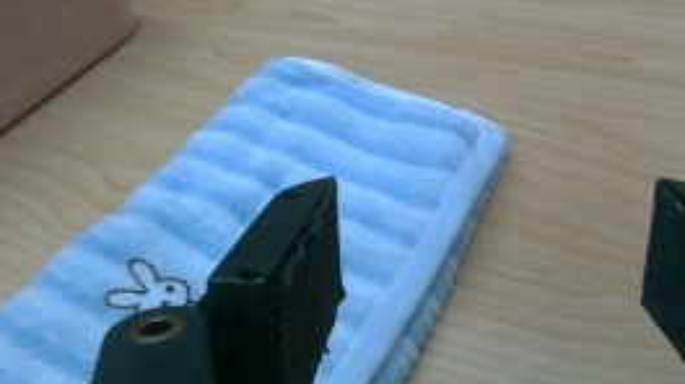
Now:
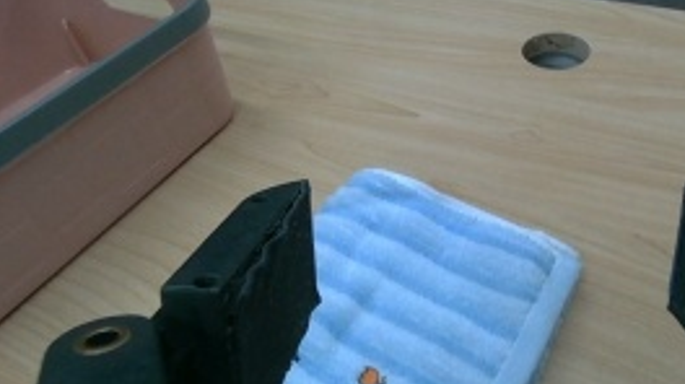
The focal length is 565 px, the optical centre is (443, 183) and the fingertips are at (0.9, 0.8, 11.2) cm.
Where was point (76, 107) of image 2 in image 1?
out of view
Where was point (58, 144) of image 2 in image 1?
out of view
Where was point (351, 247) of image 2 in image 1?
[259, 135]
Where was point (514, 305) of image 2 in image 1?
[435, 176]
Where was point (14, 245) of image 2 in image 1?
out of view
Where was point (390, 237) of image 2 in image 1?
[303, 123]
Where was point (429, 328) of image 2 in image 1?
[344, 205]
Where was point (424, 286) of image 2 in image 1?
[339, 167]
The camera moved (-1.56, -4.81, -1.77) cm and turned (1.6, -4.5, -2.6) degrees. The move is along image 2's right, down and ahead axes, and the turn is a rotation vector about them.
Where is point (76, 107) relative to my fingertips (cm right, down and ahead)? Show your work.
Same point in image 1: out of view, so can't triangulate
Depth by eye ≈ 27.3 cm
Right of the camera ≈ -17.9 cm
Down from the camera ≈ -3.7 cm
Offset = (right, down, depth) - fingertips = (-17.9, -3.7, 27.3) - (0.9, 0.8, 11.2) = (-18.8, -4.5, 16.1) cm
Is that point where the fingertips would close? no
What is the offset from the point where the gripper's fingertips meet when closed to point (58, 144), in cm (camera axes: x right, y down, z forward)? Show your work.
Same point in image 1: out of view, so can't triangulate
Depth by eye ≈ 27.1 cm
Right of the camera ≈ -18.7 cm
Down from the camera ≈ -1.9 cm
Offset = (right, down, depth) - fingertips = (-18.7, -1.9, 27.1) - (0.9, 0.8, 11.2) = (-19.6, -2.7, 15.9) cm
Is that point where the fingertips would close? no
